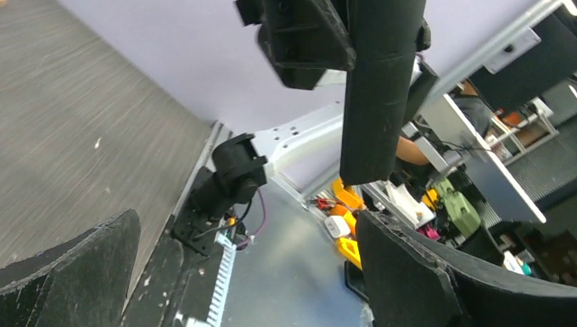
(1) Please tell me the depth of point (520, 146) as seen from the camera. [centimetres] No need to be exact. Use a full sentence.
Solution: Along the camera's viewing axis, point (520, 146) is 459 centimeters out.
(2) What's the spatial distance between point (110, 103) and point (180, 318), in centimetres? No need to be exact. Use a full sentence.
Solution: The segment joining point (110, 103) and point (180, 318) has a length of 39 centimeters.
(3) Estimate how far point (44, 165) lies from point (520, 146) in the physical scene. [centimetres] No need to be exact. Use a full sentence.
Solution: The estimated distance from point (44, 165) to point (520, 146) is 517 centimeters.
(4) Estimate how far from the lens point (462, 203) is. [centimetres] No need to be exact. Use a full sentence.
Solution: The distance between the lens and point (462, 203) is 427 centimeters.
